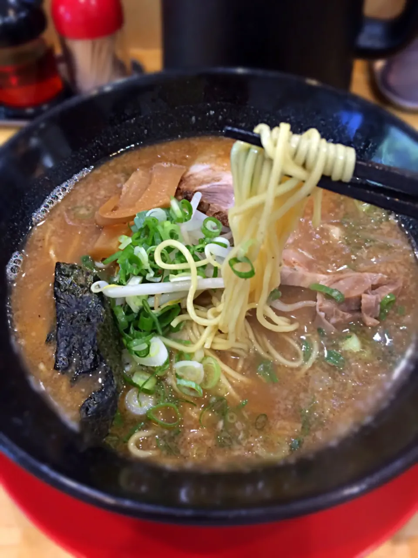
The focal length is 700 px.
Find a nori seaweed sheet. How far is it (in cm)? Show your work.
Location: (87, 345)
Edge pixels: (72, 263), (103, 437)
Span in the image = √((103 - 72)² + (437 - 263)²) = 177 px
Actual span ≈ 7.7 cm
Distance = focal length · actual span / span in the image = 700 · 7.7 / 177 = 30.5 cm
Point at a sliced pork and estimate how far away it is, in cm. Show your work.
Location: (352, 293)
Edge pixels: (281, 284), (396, 294)
Span in the image = √((396 - 281)² + (294 - 284)²) = 115 px
Actual span ≈ 5.4 cm
Distance = focal length · actual span / span in the image = 700 · 5.4 / 115 = 32.9 cm
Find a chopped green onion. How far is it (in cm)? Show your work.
Location: (328, 292)
Edge pixels: (310, 284), (345, 299)
Span in the image = √((345 - 310)² + (299 - 284)²) = 38 px
Actual span ≈ 1.8 cm
Distance = focal length · actual span / span in the image = 700 · 1.8 / 38 = 33.2 cm
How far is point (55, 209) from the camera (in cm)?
37.3
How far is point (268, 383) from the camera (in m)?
0.315
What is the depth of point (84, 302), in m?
0.312
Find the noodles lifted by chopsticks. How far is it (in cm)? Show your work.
Location: (272, 215)
Edge pixels: (230, 338), (309, 129)
Span in the image = √((309 - 230)² + (338 - 129)²) = 223 px
Actual span ≈ 8.9 cm
Distance = focal length · actual span / span in the image = 700 · 8.9 / 223 = 27.9 cm
